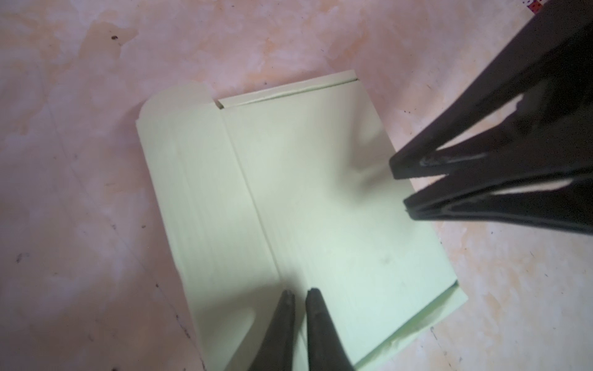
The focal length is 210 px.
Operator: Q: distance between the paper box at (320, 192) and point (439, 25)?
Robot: 30.0 centimetres.
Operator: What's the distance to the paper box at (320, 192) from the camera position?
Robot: 11.7 centimetres.
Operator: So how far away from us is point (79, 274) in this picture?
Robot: 11.8 centimetres.
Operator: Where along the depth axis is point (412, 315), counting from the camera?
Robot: 11.4 centimetres.
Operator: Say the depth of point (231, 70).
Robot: 17.6 centimetres.
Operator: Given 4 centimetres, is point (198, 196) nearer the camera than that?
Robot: No.
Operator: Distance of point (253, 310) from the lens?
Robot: 9.4 centimetres.
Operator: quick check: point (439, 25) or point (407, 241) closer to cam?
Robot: Point (407, 241).
